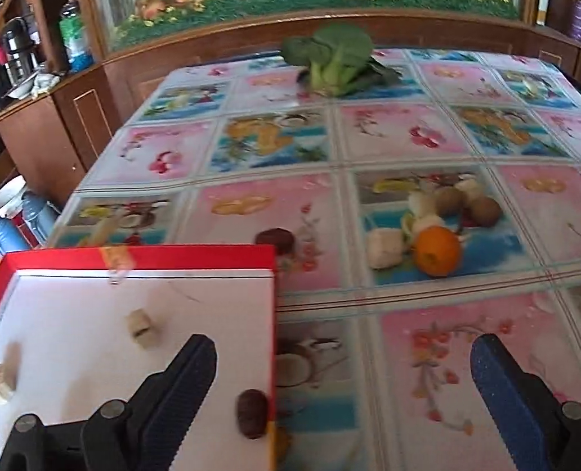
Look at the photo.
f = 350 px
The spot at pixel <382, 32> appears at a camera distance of 108 centimetres.
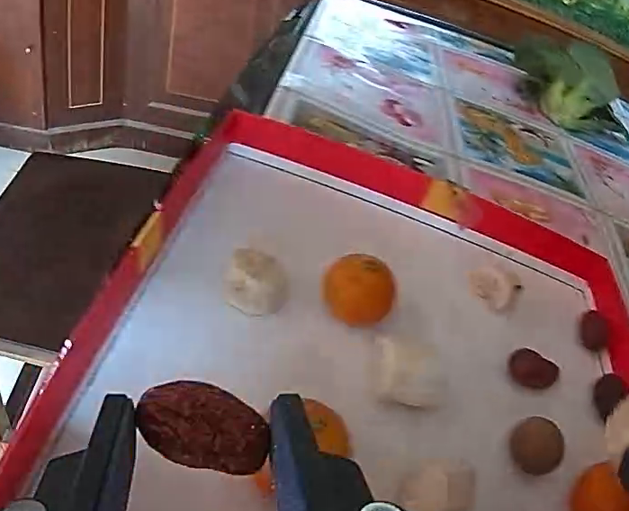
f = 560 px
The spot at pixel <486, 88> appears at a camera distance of 59 centimetres.
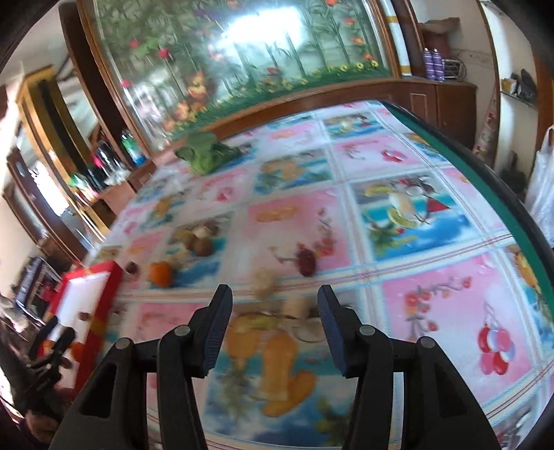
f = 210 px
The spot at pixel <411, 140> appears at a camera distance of 29 centimetres.
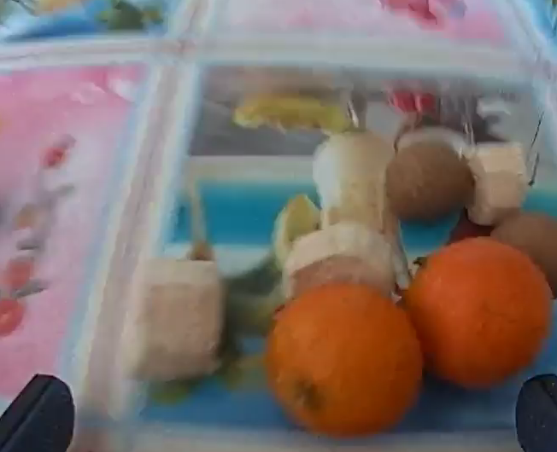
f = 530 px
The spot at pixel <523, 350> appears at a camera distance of 10 centimetres.
